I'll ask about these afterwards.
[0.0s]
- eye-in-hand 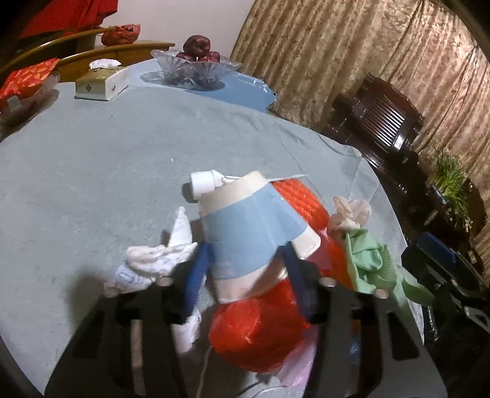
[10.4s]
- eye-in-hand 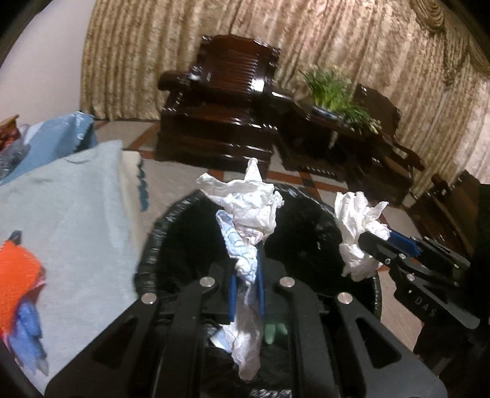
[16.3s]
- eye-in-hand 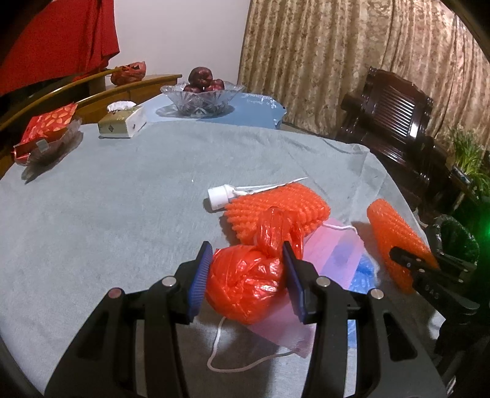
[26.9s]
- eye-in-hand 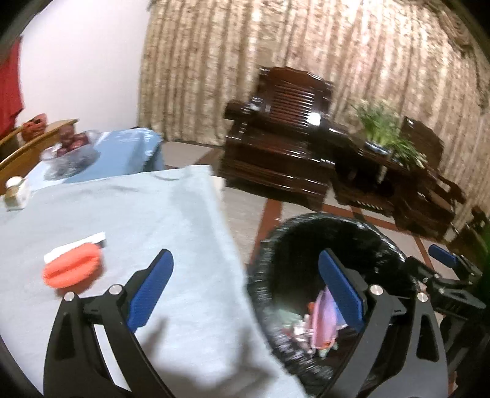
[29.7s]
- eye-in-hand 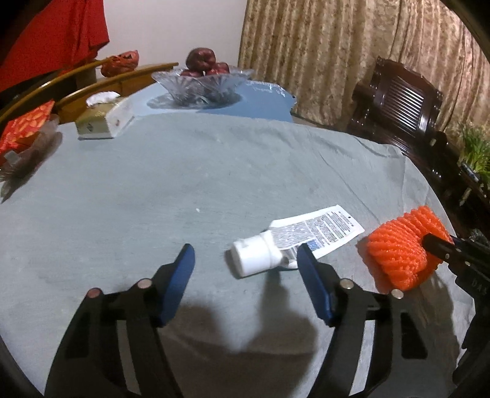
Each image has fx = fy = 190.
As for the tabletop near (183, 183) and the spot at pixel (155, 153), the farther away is the spot at pixel (155, 153).
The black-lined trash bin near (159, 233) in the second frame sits 20.6 cm from the camera.
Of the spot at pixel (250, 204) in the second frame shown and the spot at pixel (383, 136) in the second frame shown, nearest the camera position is the spot at pixel (250, 204) in the second frame shown.
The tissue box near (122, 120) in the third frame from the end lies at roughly 34.9 cm from the camera.
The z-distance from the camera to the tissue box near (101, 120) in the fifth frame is 25.0 cm.
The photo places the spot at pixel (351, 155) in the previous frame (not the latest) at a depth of 136.4 cm.
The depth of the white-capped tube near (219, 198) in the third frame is 22.3 cm.
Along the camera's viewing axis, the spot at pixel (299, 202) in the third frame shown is 20.1 cm out.
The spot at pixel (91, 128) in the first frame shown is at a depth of 20.7 cm.
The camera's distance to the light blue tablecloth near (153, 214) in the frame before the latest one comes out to 33.7 cm.
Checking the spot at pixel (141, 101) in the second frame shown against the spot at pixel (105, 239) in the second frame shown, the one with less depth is the spot at pixel (105, 239) in the second frame shown.
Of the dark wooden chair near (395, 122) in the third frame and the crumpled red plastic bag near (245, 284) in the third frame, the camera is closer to the crumpled red plastic bag.
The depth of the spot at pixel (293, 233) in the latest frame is 15.6 cm.
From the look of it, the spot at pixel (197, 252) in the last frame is 14.9 cm from the camera.
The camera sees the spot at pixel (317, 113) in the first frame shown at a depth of 181.6 cm.
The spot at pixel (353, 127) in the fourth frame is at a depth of 155.7 cm.
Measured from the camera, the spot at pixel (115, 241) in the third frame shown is 18.1 cm away.
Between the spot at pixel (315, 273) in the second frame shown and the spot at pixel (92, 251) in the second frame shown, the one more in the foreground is the spot at pixel (92, 251) in the second frame shown.
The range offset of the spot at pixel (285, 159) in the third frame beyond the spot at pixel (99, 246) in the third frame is 17.6 cm.
